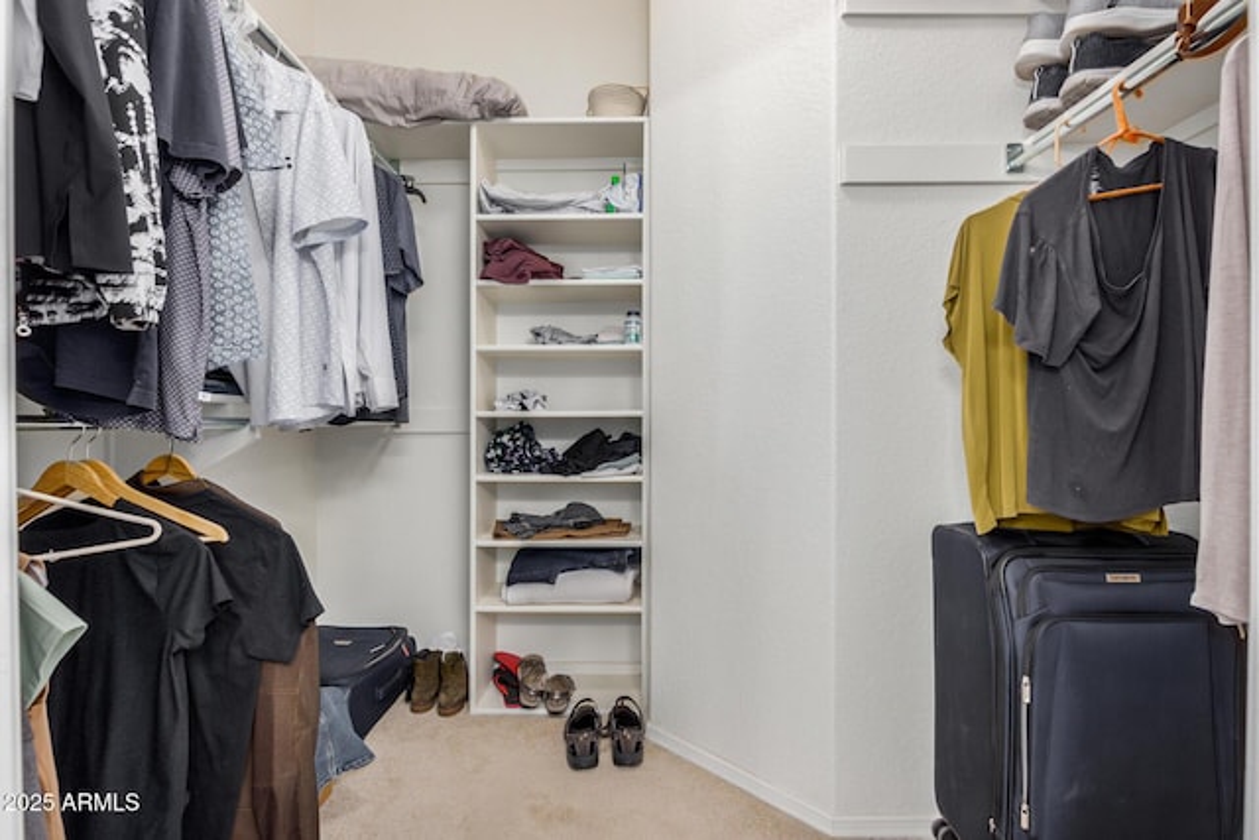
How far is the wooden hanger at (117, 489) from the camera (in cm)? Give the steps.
Edge pixels: (18, 512), (227, 531)
Physical size ≈ 34.8 cm
Size in the image = √((227 − 18)² + (531 − 512)²) = 210 px
Focal length ≈ 700 px
Distance = focal length × physical size / size in the image = 700 × 34.8 / 210 = 116.0 cm
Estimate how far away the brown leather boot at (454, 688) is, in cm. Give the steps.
Edge pixels: (456, 650), (451, 716)
Physical size ≈ 22.0 cm
Size in the image = √((456 − 451)² + (716 − 650)²) = 66 px
Distance = focal length × physical size / size in the image = 700 × 22.0 / 66 = 233.3 cm
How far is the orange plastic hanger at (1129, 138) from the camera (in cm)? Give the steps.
Edge pixels: (1119, 82), (1099, 202)
Physical size ≈ 21.6 cm
Size in the image = √((1119 − 1099)² + (202 − 82)²) = 122 px
Distance = focal length × physical size / size in the image = 700 × 21.6 / 122 = 123.9 cm
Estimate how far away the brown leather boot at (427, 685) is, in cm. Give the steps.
Edge pixels: (428, 649), (420, 714)
Physical size ≈ 22.0 cm
Size in the image = √((428 − 420)² + (714 − 649)²) = 65 px
Distance = focal length × physical size / size in the image = 700 × 22.0 / 65 = 236.9 cm
